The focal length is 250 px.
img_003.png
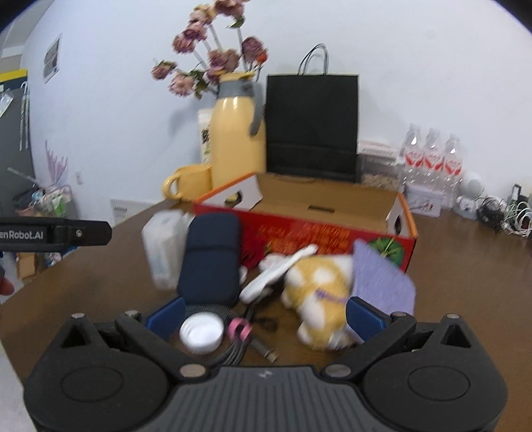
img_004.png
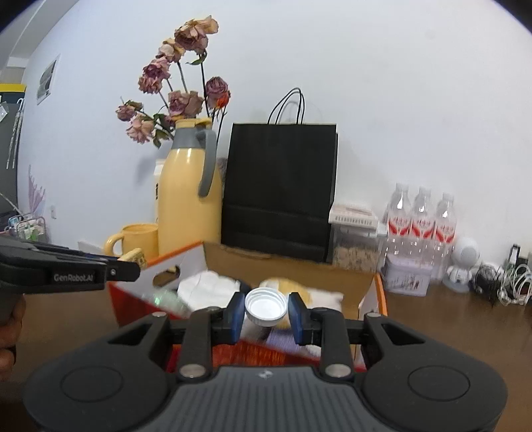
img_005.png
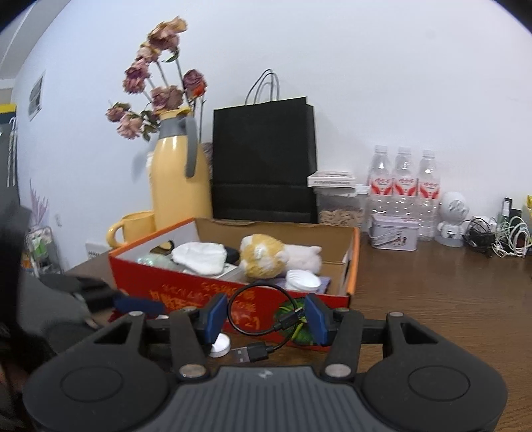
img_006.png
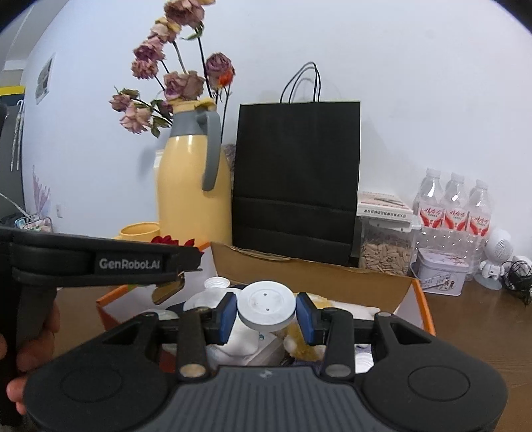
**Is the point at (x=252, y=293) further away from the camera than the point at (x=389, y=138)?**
Nope

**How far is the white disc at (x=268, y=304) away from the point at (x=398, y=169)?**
48.2 cm

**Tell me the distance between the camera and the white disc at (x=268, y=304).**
14.0 cm

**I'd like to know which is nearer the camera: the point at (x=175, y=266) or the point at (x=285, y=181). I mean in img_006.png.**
The point at (x=175, y=266)

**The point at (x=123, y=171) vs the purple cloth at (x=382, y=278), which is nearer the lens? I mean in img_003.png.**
The purple cloth at (x=382, y=278)

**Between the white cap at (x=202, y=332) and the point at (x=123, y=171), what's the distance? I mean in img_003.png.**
116.1 cm

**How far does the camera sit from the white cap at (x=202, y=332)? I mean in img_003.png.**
21.7 cm

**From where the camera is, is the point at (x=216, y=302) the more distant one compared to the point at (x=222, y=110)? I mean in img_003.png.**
Nope

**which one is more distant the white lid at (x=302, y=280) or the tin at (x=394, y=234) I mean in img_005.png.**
The tin

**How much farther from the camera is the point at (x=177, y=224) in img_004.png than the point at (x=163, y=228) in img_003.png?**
19.4 cm

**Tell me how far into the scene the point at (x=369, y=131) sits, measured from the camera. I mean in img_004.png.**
53.9 cm

